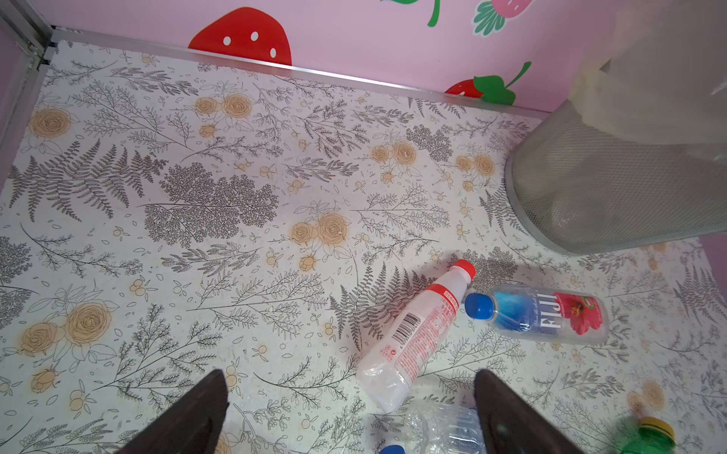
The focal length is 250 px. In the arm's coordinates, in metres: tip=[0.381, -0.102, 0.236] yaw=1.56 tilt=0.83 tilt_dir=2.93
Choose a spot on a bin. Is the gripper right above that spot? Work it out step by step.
Bin: at (610, 188)
Going straight down, the gripper lands at: (316, 346)
Offset right in the image ≈ 0.324 m
Offset up in the image ≈ 0.161 m
Image right, in the arm's axes = (cos(yaw), sin(yaw)) = (cos(1.56), sin(1.56)) = (0.011, 1.000)
Image up, in the arm's axes = (-sin(yaw), cos(yaw)) = (-1.000, 0.011)
Move = offset right × image right + offset up × image up = 0.324 × (0.011, 1.000) + 0.161 × (-1.000, 0.011) = (-0.157, 0.326) m
Goal = tip + move = (0.381, -0.102) + (-0.157, 0.326) = (0.224, 0.224) m
Length of the move = √((-0.157)² + 0.326²) = 0.362 m
Lined up (within 0.02 m)? 0.362 ≥ 0.02, so no
